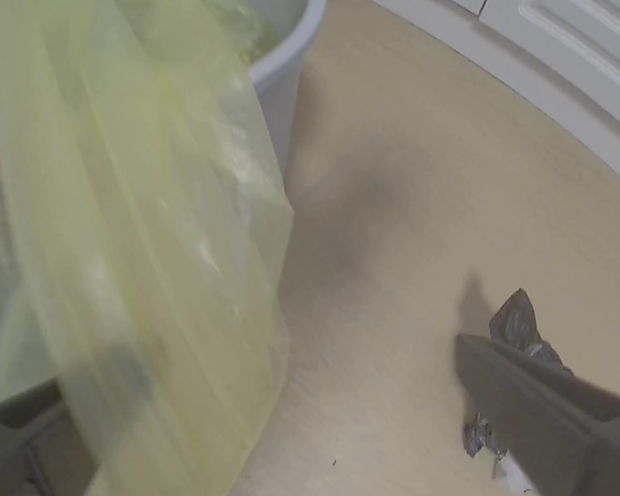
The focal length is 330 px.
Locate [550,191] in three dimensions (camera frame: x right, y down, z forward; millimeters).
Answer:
(342, -65, 410)

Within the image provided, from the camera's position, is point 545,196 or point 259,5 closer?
point 259,5

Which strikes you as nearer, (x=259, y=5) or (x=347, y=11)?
(x=259, y=5)

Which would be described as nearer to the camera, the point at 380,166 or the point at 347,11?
the point at 380,166

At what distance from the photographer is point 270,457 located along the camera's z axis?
293 millimetres

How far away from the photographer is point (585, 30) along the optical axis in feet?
1.001

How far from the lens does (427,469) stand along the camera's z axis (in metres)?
0.297

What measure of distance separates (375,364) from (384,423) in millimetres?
58

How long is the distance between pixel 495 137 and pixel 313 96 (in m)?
0.275

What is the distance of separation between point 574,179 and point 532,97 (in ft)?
0.495

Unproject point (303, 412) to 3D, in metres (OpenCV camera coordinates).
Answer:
(-0.006, 0.155, 0.309)

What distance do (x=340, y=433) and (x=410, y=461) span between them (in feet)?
0.246

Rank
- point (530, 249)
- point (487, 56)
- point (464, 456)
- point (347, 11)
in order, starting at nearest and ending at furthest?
point (464, 456), point (530, 249), point (487, 56), point (347, 11)

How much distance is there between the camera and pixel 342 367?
324 mm

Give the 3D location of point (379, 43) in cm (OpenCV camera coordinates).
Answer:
(11.9, -33.4, 48.3)

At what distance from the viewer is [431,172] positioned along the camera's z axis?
0.405 m

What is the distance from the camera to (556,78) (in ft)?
1.296

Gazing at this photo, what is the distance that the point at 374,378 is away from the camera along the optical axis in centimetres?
32.3

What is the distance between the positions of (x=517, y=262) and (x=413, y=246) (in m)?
0.136

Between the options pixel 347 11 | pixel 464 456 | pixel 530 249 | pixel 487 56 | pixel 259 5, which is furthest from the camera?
pixel 347 11

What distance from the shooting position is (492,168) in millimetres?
415

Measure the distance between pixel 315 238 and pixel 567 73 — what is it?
17.23 inches

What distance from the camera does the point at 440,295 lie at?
0.354m
